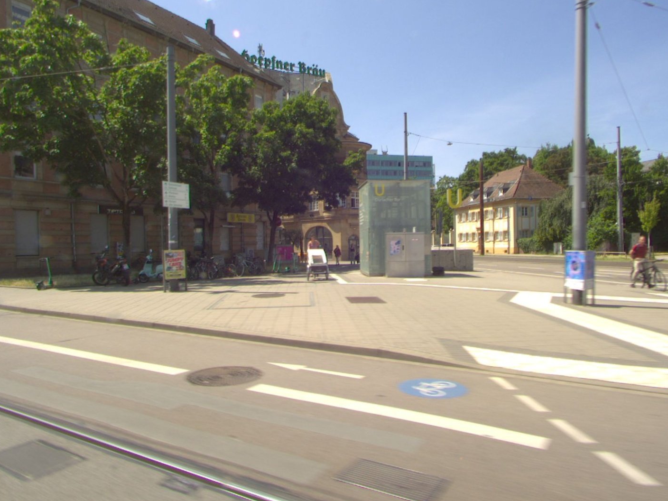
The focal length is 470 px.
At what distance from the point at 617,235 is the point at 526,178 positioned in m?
22.1

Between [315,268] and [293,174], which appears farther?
[293,174]

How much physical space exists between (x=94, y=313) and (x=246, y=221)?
28791 millimetres

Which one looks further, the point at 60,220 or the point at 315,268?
the point at 60,220

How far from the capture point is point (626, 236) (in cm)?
4735

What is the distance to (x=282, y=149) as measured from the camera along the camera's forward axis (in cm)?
2809

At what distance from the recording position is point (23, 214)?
25.3 meters

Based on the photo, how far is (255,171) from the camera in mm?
29457

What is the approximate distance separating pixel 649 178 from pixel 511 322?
4899 centimetres

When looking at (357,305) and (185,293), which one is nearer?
(357,305)

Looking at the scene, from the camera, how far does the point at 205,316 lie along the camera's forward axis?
9.71 m

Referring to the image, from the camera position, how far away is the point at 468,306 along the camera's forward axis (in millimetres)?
10823

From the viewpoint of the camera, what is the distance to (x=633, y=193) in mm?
47515

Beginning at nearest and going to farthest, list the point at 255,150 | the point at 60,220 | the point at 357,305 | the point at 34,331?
the point at 34,331 → the point at 357,305 → the point at 60,220 → the point at 255,150

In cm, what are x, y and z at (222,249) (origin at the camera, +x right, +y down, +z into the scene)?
(-886, -12, 3753)

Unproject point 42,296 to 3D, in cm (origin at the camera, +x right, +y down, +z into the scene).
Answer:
(-902, 136, 1471)

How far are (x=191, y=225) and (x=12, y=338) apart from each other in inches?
1051

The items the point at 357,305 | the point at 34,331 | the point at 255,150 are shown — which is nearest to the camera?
the point at 34,331

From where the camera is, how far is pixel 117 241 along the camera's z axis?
29.4 metres

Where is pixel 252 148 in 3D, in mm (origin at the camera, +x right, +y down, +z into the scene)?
(-5108, -6192, 29435)

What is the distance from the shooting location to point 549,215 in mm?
55237

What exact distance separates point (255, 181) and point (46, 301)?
19406 millimetres

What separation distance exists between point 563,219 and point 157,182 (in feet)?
156
